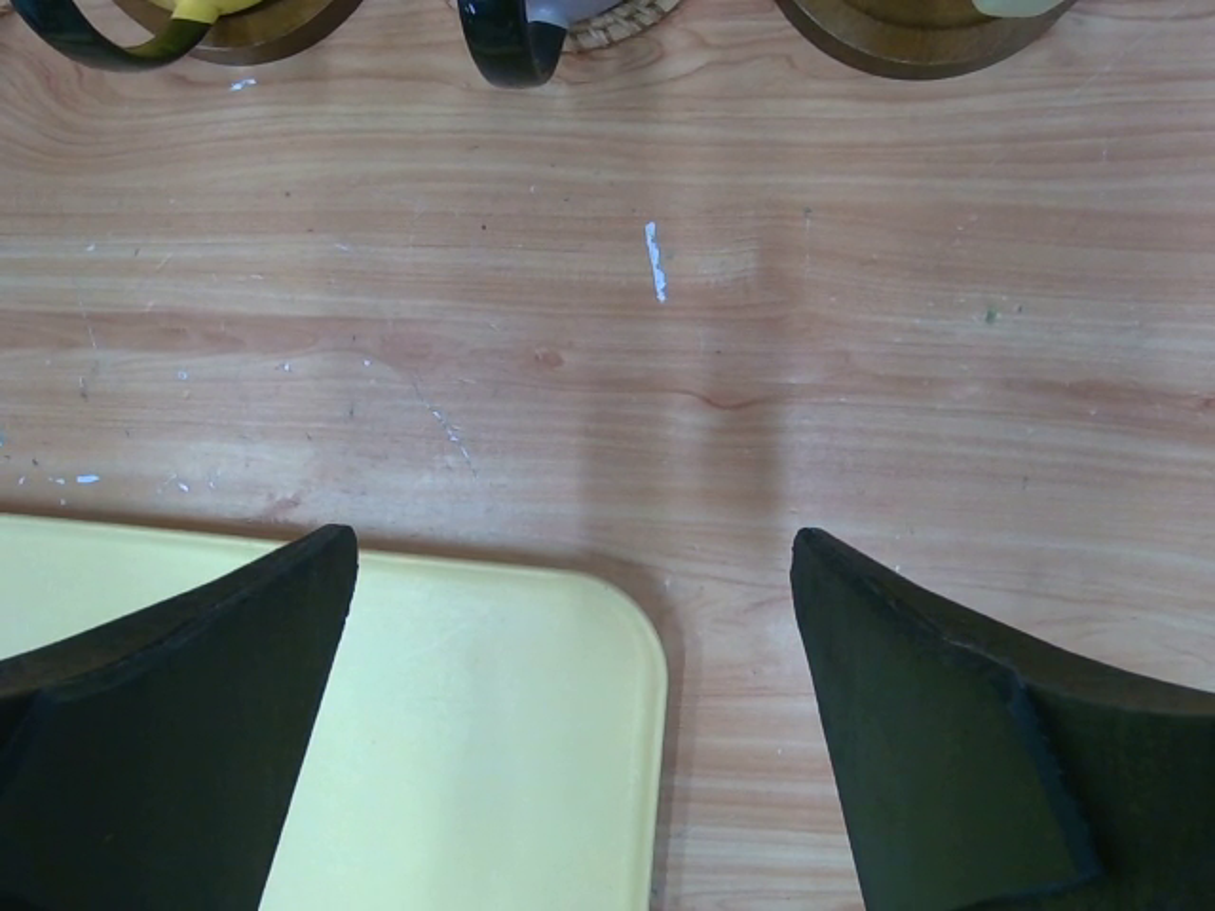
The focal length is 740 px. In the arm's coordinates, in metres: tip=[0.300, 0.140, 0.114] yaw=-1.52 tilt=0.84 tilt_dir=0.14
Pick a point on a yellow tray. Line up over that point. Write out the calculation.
Yellow tray: pixel (479, 777)
Spot straight below the gripper: (612, 500)
Error right in the image ≈ -0.047 m
Error up in the image ≈ -0.097 m
Image right, in the arm's axes = (cos(yaw), sin(yaw)) = (cos(-1.52), sin(-1.52)) = (0.051, -0.999)
Image up, in the arm's axes = (-sin(yaw), cos(yaw)) = (0.999, 0.051)
Move = error right × image right + error up × image up = -0.047 × (0.051, -0.999) + (-0.097) × (0.999, 0.051) = (-0.099, 0.042) m
Target = tip + move = (0.300, 0.140) + (-0.099, 0.042) = (0.201, 0.182) m
Length of the move = √((-0.099)² + 0.042²) = 0.108 m
Lined up before the move (within 0.02 m)? 0.108 ≥ 0.02, so no
